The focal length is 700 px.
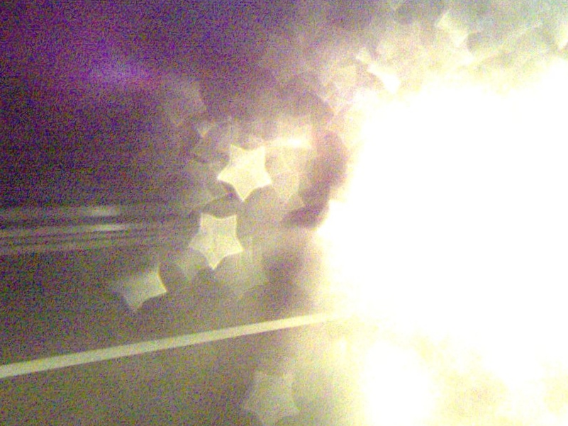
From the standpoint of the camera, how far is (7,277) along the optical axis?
8.59 metres

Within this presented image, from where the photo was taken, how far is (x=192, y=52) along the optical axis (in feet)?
47.6

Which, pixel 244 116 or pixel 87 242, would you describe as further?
pixel 244 116

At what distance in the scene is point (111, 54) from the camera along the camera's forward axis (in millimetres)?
12806

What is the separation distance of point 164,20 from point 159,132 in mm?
2056

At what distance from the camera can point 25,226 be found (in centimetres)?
872

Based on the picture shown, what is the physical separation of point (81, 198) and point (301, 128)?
8.55 m

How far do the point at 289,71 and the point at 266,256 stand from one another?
759cm

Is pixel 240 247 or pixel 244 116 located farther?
pixel 244 116

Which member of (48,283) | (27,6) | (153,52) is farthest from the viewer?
(153,52)

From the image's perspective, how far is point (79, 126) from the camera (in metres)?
12.5

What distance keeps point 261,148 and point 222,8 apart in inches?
131

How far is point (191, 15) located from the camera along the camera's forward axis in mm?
13138

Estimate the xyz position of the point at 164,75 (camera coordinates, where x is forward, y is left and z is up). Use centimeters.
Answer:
(1399, 229, 259)

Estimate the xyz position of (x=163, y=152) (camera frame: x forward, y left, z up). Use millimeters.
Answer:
(14100, 2299, 1146)

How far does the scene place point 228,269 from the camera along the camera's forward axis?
958 cm

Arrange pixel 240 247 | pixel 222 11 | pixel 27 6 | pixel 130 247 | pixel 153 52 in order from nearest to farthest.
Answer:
pixel 130 247, pixel 240 247, pixel 27 6, pixel 222 11, pixel 153 52

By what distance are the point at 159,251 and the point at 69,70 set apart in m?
4.03

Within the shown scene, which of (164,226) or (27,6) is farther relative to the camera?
(27,6)

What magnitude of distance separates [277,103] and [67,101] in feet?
18.4

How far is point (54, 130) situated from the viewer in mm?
12476

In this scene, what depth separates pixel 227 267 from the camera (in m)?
9.64

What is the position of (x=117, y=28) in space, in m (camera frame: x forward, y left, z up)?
(14.03, 3.21, 3.47)
